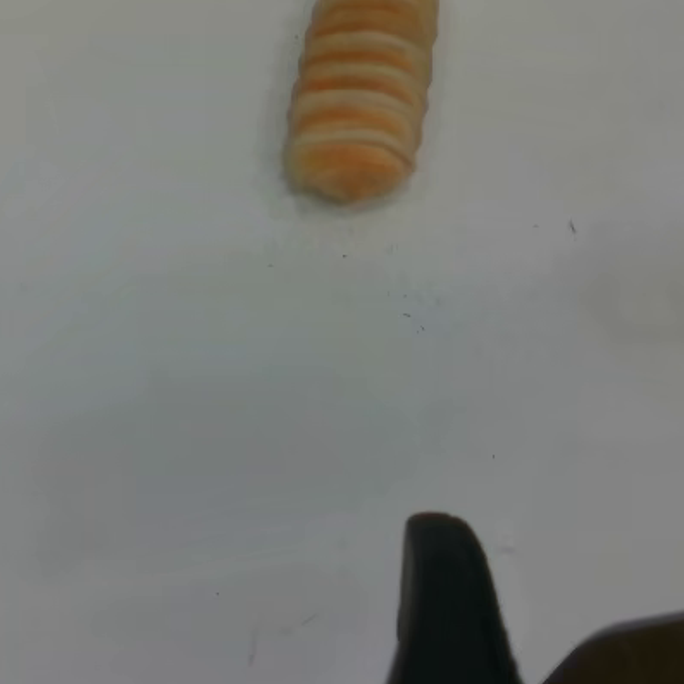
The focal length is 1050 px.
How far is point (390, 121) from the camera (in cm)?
48.3
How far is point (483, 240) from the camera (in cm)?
49.5
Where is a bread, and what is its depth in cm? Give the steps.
Location: (359, 95)
Edges: (301, 61), (428, 85)
Size in pixels = √((428 − 301)² + (85 − 61)²) = 129 px
Real size ≈ 6.2 cm
Distance = focal length × real size ÷ size in pixels = 1050 × 6.2 ÷ 129 = 50.5 cm
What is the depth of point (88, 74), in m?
0.548
